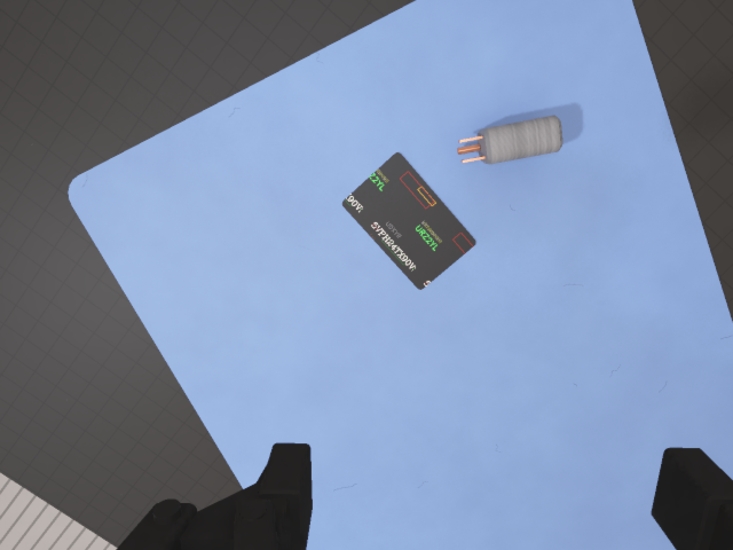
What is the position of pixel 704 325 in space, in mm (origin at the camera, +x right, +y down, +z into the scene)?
(248, 37, 368)

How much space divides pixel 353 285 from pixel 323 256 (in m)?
0.03

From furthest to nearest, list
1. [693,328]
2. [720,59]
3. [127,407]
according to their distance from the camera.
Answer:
1. [127,407]
2. [693,328]
3. [720,59]

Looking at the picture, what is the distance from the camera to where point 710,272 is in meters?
0.36

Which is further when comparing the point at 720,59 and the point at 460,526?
the point at 460,526

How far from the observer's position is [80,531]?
1.18m

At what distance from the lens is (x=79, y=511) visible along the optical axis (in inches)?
16.75

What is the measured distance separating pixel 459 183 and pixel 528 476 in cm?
24.0

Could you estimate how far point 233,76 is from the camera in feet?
1.10

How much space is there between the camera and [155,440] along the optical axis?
16.00 inches

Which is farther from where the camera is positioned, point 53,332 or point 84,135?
point 53,332

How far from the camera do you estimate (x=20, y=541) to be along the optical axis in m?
1.19

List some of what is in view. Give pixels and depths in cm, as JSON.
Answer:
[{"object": "plug", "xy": [515, 140], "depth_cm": 30.9}, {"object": "card", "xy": [409, 221], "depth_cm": 35.4}]

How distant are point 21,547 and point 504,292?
138.9cm

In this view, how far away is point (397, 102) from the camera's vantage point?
0.34 m

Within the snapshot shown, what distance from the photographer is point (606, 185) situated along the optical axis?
1.132ft

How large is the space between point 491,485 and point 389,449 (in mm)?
88

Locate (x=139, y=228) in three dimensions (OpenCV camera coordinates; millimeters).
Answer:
(-164, -33, 361)
